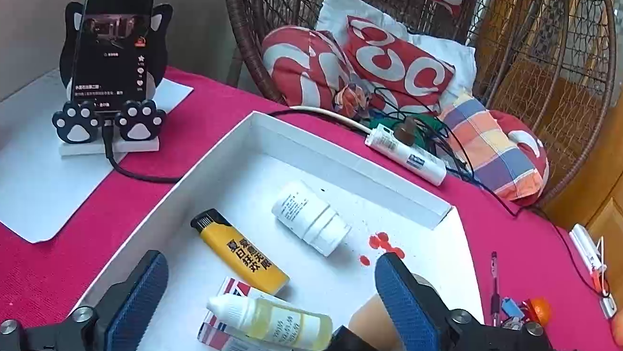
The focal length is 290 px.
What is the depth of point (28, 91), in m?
0.262
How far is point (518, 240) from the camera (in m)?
0.349
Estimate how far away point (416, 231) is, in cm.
29.1
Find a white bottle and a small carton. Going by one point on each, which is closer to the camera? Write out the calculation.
White bottle: at (312, 220), depth ≈ 21.3 cm
Small carton: at (215, 334), depth ≈ 13.3 cm
Depths: 13.3 < 21.3
Answer: small carton
